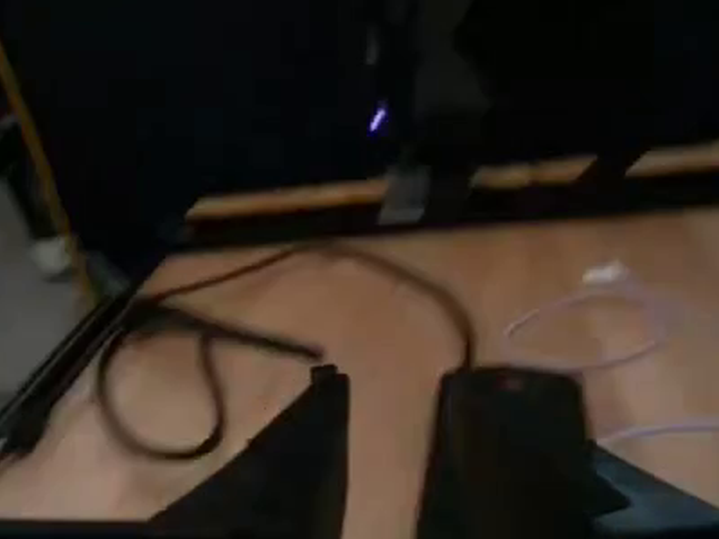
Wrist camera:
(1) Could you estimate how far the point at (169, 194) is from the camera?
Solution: 131.0 centimeters.
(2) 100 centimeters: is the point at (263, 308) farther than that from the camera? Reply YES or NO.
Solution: NO.
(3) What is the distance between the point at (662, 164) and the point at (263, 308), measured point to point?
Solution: 49.3 centimeters.
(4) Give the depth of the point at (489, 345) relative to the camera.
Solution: 47.5 centimeters.
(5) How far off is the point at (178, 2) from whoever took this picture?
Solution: 109.9 centimeters.
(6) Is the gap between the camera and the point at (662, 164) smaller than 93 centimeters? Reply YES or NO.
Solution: YES.
